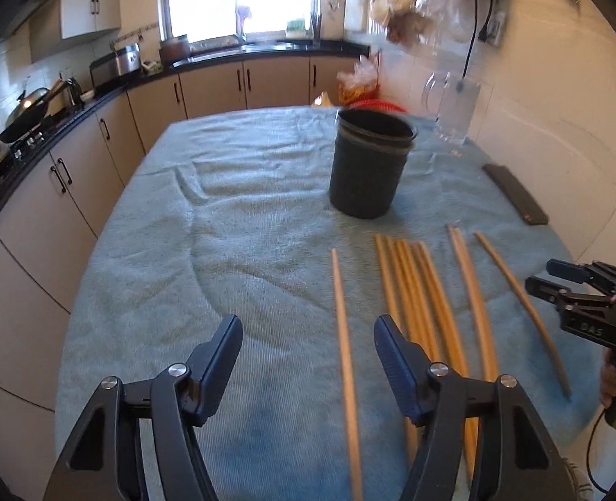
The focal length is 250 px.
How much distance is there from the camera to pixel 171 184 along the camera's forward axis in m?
0.305

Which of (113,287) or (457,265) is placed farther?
(457,265)

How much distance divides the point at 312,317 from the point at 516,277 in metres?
0.247

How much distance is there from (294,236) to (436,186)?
22.9 centimetres

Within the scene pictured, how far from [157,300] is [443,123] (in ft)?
1.933

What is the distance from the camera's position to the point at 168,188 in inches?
11.77

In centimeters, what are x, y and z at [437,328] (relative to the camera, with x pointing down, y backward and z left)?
(6.6, -18.6, -11.0)

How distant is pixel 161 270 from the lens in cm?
21.4

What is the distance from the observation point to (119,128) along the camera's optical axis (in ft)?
3.207

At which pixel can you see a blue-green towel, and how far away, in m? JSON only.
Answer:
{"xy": [237, 227], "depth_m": 0.254}

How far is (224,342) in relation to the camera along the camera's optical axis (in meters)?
0.094

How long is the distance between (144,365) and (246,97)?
57.05 inches

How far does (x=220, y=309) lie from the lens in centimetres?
19.3

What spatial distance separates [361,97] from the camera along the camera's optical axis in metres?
1.095

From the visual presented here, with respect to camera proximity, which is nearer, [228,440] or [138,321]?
[228,440]

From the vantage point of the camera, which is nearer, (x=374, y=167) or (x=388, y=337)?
(x=388, y=337)

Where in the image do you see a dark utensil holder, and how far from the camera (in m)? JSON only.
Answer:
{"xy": [368, 165], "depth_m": 0.218}

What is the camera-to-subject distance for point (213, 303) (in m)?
0.197

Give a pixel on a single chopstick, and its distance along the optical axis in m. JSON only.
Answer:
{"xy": [346, 350], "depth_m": 0.175}

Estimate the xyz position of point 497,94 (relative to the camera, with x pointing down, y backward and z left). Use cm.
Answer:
(-41.8, -42.7, -50.4)
